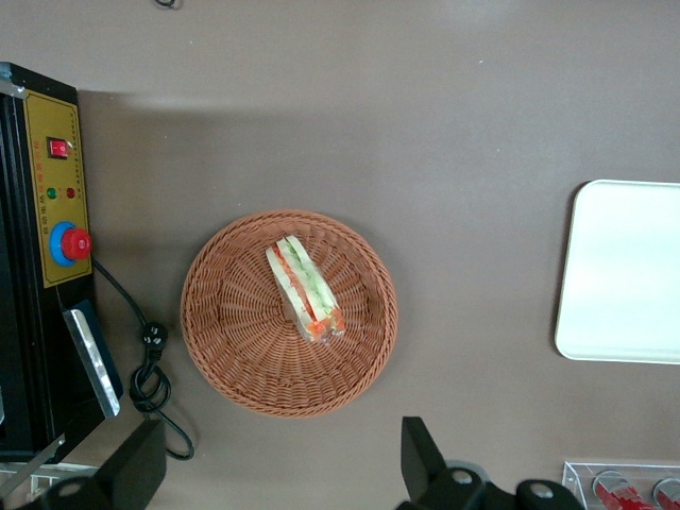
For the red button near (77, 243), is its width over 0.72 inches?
yep

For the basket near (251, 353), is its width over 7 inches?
yep

